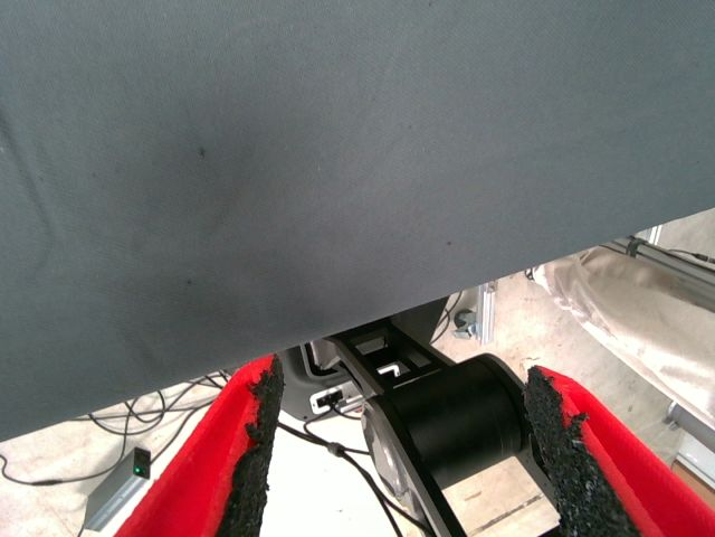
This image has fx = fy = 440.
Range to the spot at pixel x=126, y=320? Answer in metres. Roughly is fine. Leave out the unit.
0.15
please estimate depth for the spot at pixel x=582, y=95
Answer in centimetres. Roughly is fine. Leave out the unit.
19
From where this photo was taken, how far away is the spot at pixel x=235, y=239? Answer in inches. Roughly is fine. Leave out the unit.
6
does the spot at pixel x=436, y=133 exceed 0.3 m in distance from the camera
Nope
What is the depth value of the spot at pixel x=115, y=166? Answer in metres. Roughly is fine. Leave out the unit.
0.13
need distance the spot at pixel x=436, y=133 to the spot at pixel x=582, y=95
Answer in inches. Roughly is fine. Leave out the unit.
3
